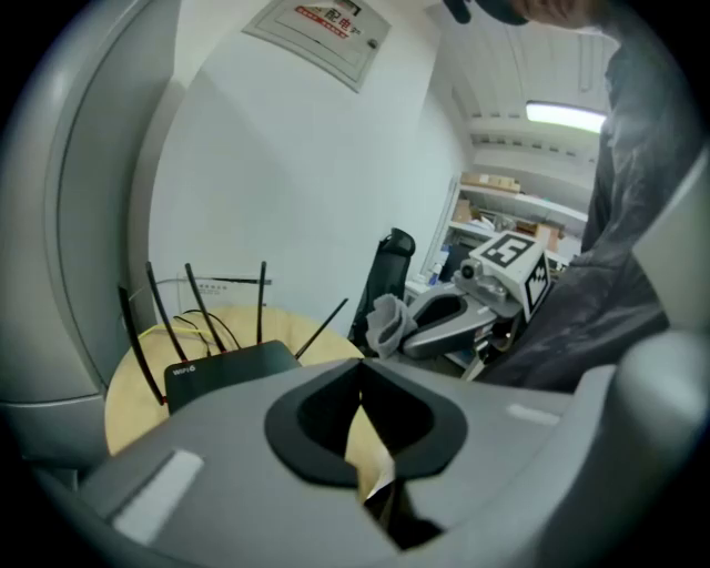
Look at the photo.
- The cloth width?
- ~51 millimeters.
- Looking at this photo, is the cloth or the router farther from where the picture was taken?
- The router.
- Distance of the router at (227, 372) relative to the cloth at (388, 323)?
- ~294 millimeters.
